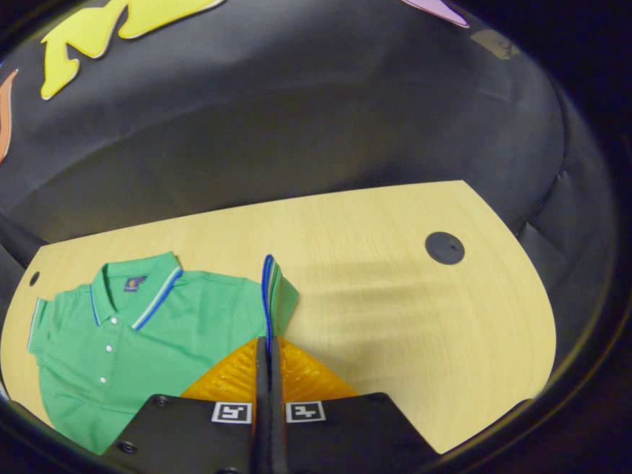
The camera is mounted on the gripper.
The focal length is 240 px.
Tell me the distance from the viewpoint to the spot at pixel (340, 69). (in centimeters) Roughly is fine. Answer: 20 cm
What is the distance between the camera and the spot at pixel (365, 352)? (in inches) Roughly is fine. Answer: 7 in
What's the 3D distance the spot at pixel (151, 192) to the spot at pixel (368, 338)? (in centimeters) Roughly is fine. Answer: 38 cm
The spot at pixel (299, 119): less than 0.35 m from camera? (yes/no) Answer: yes
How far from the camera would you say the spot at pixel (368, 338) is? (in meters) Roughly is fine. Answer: 0.19 m
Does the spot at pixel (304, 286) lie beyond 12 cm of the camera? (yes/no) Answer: yes
